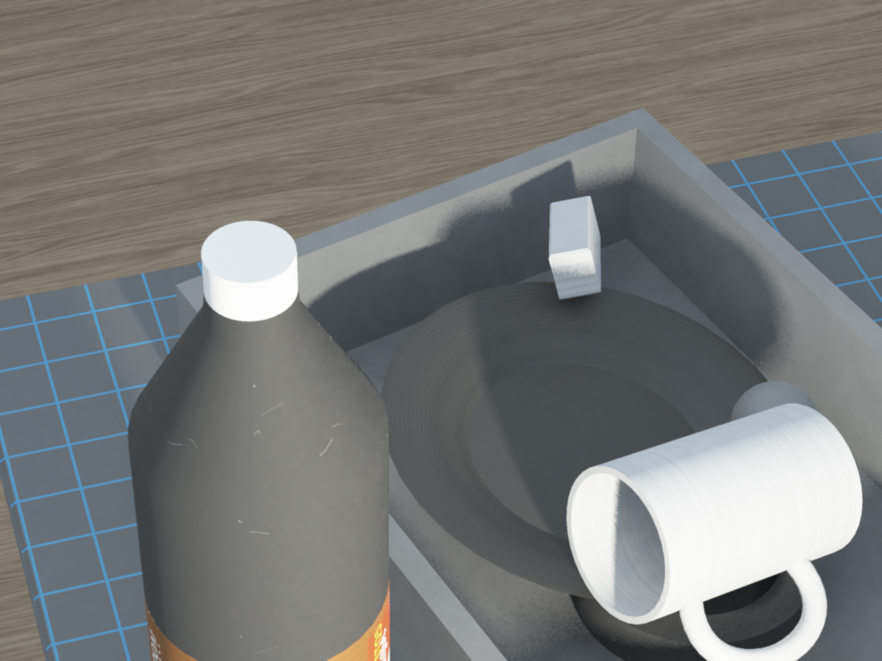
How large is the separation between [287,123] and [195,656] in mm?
1927

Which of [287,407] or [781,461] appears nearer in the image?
[287,407]

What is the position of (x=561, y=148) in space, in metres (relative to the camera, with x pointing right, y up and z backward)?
(0.059, 0.089, -1.180)

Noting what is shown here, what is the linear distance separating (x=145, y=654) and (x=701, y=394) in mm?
279

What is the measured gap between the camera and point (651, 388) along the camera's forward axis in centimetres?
111.3

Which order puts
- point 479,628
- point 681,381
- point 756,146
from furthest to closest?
point 756,146 > point 681,381 > point 479,628

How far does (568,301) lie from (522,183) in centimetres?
7.4

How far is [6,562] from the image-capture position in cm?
224.7

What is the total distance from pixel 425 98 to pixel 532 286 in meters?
1.66

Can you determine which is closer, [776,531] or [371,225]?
[776,531]

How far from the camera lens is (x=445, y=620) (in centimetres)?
96.0

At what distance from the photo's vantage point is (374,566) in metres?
0.84

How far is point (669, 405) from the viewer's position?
110.8 cm

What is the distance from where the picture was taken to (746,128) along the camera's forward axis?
8.984 feet

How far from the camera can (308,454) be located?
783 millimetres

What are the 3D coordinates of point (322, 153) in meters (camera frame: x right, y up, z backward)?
(-0.132, 0.197, -2.695)

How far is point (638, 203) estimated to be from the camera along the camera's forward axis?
121.9cm
